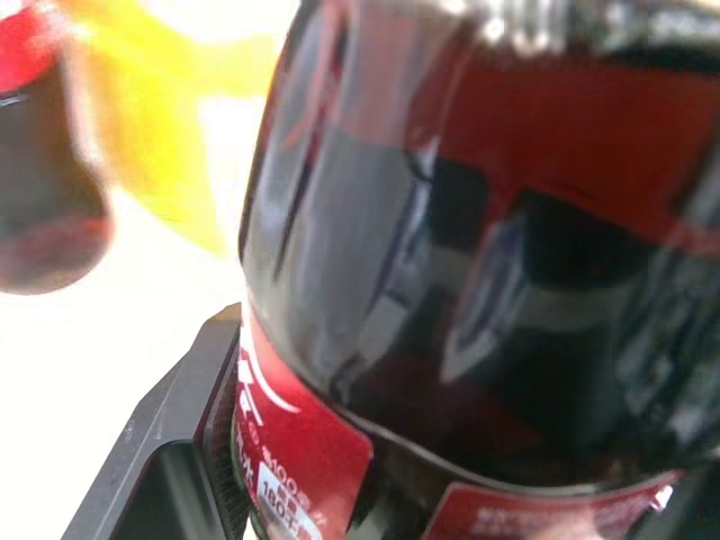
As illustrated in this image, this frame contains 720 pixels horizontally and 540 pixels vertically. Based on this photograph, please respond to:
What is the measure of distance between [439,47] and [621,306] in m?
0.03

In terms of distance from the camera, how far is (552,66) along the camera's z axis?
0.141ft

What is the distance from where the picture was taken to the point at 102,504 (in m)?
0.05

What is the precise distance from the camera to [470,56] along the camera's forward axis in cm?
4.5

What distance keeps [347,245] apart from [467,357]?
0.069ft

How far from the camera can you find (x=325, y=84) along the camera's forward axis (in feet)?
0.19

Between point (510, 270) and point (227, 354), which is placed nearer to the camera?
point (510, 270)

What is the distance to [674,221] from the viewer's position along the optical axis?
4.5cm

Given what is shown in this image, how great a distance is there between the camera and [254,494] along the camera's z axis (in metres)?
0.06

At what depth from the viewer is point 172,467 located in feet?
0.20

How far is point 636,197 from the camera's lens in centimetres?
4.3

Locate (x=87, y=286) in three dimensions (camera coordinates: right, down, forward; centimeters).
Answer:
(-10.5, 0.6, 17.0)

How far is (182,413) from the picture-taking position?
0.06m

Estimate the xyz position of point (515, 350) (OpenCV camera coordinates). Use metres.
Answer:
(0.017, 0.009, 0.049)

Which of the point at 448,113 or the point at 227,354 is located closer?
the point at 448,113

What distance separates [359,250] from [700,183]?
0.123 feet

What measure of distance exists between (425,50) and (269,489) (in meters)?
0.06

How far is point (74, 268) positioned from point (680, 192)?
0.19m

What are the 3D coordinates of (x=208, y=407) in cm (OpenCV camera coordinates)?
(-2.2, 2.0, 6.5)

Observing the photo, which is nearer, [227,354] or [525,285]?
[525,285]
